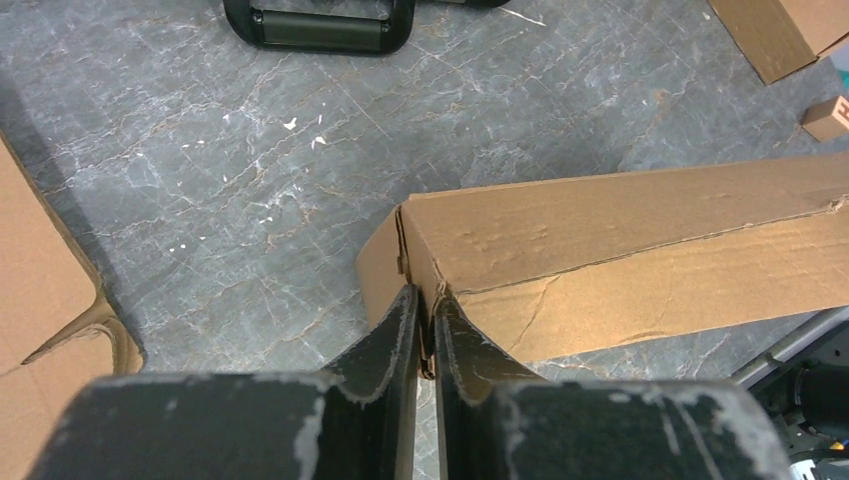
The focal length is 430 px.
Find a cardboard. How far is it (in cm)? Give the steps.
Pixel: (647, 265)
Edge pixels: (599, 176), (616, 345)
Span in pixels = √((616 - 599)² + (345 - 176)²) = 170 px
Physical span ≈ 7.3 cm
Distance from the camera = focal length · physical span / span in pixels = 430 · 7.3 / 170 = 18.5 cm
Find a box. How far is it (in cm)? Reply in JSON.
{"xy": [66, 342], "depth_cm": 25.4}
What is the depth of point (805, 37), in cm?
42.0
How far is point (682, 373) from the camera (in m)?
0.381
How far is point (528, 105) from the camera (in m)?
0.387
